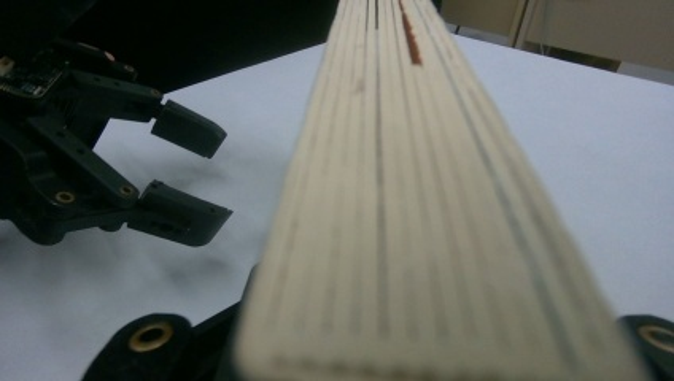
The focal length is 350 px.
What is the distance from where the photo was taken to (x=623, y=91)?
12.53 inches

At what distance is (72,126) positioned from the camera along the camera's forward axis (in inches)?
6.99

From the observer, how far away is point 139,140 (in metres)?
0.27

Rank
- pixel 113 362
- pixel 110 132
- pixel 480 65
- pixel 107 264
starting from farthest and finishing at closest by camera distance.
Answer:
1. pixel 480 65
2. pixel 110 132
3. pixel 107 264
4. pixel 113 362

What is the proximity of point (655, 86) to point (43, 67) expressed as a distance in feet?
1.52

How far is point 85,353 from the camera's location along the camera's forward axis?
14.4 centimetres

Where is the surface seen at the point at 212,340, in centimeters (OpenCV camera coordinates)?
(-2.2, 2.7, 6.2)

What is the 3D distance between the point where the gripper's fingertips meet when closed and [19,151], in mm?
120

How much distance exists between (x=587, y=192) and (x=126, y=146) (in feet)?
1.06

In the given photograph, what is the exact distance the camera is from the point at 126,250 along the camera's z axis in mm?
186

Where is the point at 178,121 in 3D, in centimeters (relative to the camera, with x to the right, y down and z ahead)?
(-9.8, -4.3, 21.4)

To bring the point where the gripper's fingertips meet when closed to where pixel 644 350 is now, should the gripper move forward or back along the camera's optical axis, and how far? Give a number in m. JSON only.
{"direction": "back", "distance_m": 0.057}

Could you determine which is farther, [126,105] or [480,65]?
[480,65]

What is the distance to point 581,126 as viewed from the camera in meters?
0.27

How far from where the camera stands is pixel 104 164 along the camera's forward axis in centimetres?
13.8

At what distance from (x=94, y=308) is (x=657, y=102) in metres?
0.44

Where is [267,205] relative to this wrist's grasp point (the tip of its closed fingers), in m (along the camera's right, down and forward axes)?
(-0.051, 0.003, 0.098)

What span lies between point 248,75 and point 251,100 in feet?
0.20

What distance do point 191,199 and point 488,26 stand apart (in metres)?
1.72

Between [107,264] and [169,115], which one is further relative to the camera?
[169,115]

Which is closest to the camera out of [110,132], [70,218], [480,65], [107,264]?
[70,218]

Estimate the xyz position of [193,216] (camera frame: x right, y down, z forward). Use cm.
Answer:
(-6.2, 1.1, 15.0)

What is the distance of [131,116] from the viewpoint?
0.20 meters

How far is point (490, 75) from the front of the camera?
349 mm

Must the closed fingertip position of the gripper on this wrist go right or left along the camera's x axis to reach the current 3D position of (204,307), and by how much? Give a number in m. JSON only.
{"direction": "left", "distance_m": 0.070}

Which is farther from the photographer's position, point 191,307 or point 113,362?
point 191,307

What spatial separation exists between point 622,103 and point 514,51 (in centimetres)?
13.9
